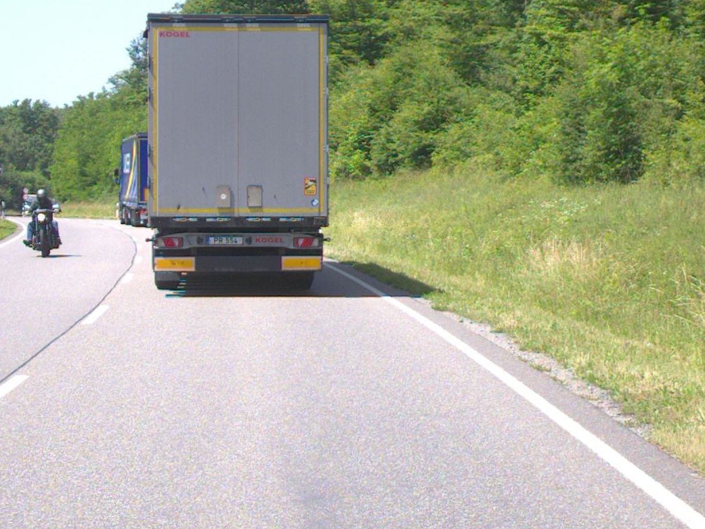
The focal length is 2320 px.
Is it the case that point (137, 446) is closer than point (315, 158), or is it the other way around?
point (137, 446)

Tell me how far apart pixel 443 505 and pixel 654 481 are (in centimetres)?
157

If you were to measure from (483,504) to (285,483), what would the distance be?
4.17 ft

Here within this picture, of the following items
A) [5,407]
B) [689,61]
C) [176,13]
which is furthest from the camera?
[689,61]

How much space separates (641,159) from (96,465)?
150 ft

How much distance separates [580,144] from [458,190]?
57.4ft

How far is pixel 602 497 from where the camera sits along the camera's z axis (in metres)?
11.7

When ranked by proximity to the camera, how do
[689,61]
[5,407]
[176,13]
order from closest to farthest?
[5,407], [176,13], [689,61]

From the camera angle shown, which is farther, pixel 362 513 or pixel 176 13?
pixel 176 13

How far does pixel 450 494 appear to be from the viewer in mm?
11763

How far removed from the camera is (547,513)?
36.2ft

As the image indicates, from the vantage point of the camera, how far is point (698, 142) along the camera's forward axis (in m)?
47.5

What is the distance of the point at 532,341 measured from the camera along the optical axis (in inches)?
924

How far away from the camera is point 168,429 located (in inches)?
583

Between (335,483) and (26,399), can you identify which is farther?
(26,399)

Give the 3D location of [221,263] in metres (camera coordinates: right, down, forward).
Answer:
(-1.80, -0.02, 31.91)

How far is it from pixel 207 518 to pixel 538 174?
202 ft

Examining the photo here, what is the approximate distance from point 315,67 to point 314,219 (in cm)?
206

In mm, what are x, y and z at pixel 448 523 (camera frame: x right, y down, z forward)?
(443, 1184, 10732)

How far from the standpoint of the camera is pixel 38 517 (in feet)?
35.6

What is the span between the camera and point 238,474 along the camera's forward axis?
12563 mm

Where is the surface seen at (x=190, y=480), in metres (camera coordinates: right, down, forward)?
(-0.85, 1.13, 12.19)

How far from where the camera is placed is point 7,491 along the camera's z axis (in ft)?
38.4
